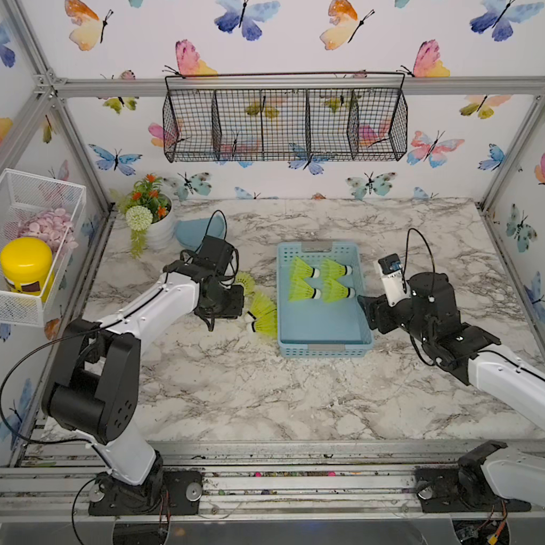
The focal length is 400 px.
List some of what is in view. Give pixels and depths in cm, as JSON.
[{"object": "pink flower bundle", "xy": [55, 226], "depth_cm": 70.4}, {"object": "yellow lidded jar", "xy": [26, 262], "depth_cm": 64.2}, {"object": "white pot with artificial plant", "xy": [148, 210], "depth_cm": 102.5}]
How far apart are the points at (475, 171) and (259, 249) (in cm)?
67.2
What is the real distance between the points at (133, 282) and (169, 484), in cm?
49.1
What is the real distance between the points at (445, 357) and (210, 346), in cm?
53.7
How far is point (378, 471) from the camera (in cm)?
78.6
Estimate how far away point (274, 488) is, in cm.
76.6
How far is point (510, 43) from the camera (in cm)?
89.8
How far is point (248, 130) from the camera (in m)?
1.020
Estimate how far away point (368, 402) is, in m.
0.864
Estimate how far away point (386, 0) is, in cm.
83.3
